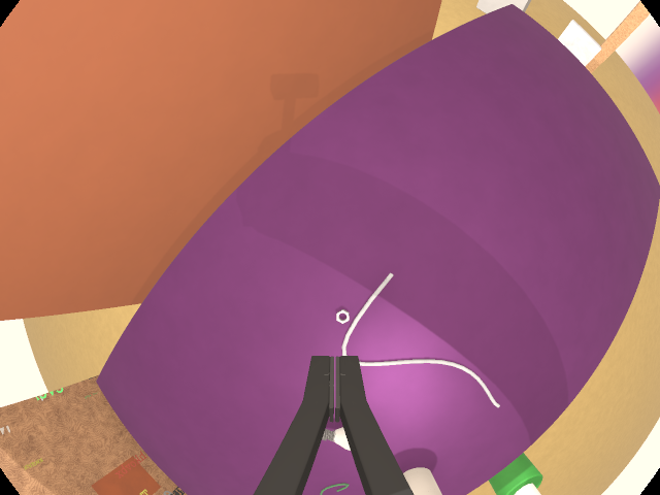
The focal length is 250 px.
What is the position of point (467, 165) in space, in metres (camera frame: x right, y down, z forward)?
(0.167, -0.099, 0.256)

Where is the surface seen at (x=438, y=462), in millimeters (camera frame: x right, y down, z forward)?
(153, 303, 230)

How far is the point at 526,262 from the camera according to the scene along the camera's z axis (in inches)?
9.39

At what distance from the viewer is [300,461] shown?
0.205ft

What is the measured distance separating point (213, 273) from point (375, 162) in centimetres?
23.7

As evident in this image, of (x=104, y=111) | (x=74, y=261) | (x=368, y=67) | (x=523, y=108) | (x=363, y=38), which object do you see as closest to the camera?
(x=104, y=111)

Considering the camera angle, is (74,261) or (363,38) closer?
(74,261)

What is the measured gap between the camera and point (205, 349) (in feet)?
0.915

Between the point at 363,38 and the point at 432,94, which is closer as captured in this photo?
the point at 432,94

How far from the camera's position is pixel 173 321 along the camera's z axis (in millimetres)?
288

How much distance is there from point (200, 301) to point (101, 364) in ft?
6.729

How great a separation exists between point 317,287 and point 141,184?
15.03 inches

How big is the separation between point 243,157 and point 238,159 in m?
0.015

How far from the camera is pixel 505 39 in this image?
0.256 meters

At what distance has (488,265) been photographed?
0.245 meters

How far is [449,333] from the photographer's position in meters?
0.246

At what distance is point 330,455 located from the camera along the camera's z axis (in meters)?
0.249

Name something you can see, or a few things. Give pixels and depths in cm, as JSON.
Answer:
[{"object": "nut", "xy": [339, 319], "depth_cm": 25.7}]
